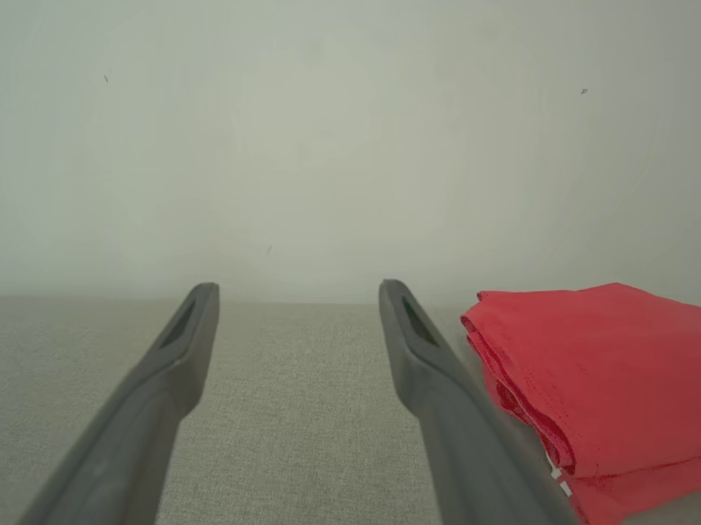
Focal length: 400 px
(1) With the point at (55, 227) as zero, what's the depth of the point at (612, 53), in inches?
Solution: My estimate is -5 inches.
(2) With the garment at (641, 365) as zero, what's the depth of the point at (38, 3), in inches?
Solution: My estimate is 8 inches.
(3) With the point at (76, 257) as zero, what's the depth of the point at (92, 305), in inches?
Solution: My estimate is -6 inches.
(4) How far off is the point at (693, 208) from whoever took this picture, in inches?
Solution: 20 inches.
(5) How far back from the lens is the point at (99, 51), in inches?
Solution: The camera is 19 inches from the point at (99, 51).
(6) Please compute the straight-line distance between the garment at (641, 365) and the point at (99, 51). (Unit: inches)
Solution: I'd say 25 inches.
